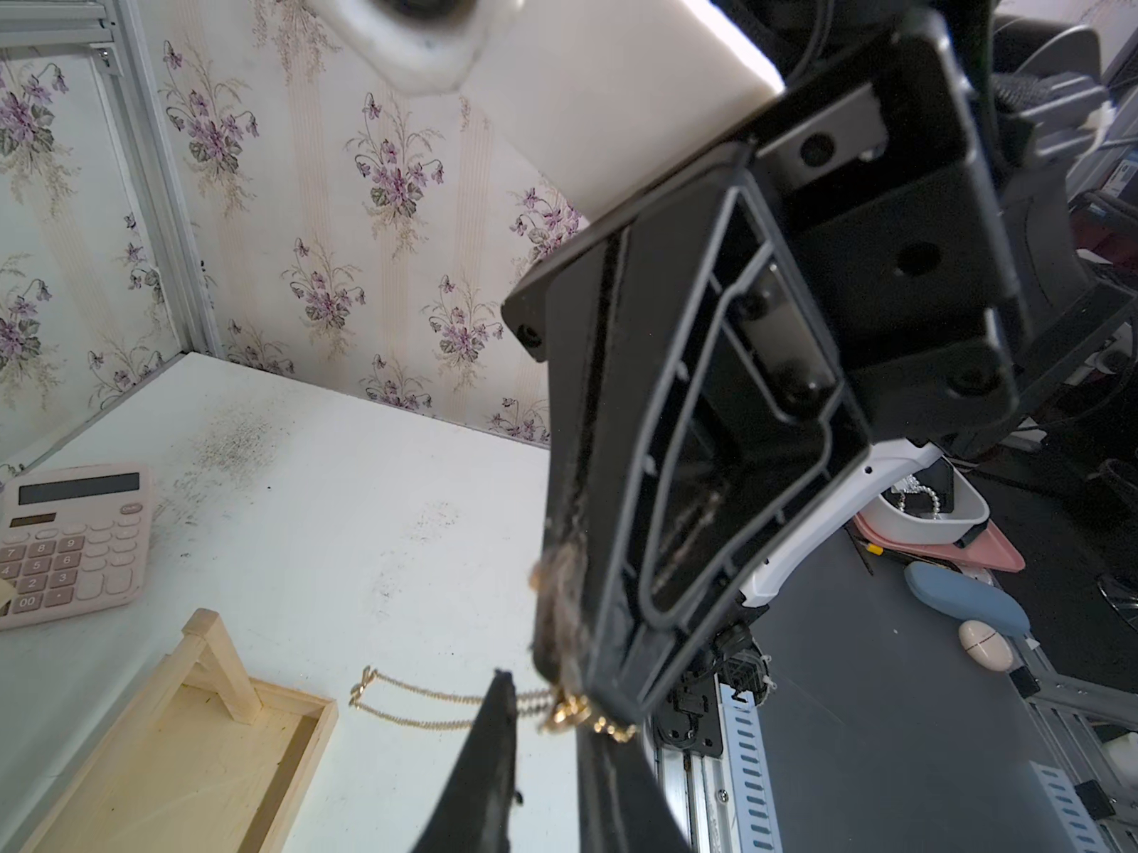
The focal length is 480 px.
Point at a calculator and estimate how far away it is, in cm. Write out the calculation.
Position in the image: (70, 549)
Endpoints: (58, 469), (73, 615)
Size in pixels = sqrt((73 - 58)^2 + (615 - 469)^2) = 147 px
Physical size ≈ 15.1 cm
Depth = focal length * physical size / size in pixels = 480 * 15.1 / 147 = 49.3 cm
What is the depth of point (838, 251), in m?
0.09
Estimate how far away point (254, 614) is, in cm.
48.1
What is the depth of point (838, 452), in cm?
10.4
